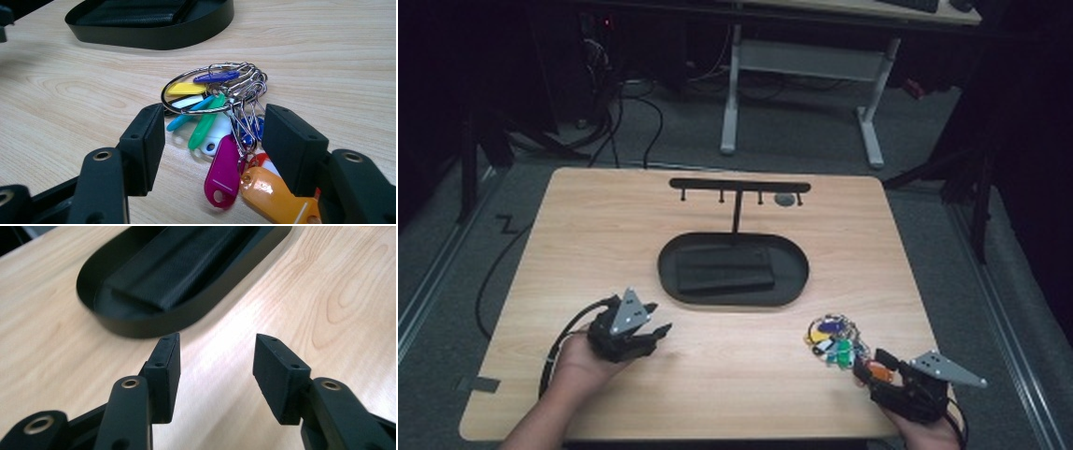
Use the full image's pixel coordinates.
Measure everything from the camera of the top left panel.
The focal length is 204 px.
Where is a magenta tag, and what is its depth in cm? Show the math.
Location: (222, 170)
Endpoints: (214, 205), (236, 145)
Span in pixels = sqrt((236 - 214)**2 + (205 - 145)**2) = 64 px
Actual span ~ 3.8 cm
Depth = focal length * actual span / span in pixels = 204 * 3.8 / 64 = 12.1 cm
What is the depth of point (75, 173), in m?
0.160
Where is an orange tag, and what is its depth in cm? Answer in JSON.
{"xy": [270, 193], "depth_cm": 11.1}
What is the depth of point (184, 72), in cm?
21.8
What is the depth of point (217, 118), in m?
0.153
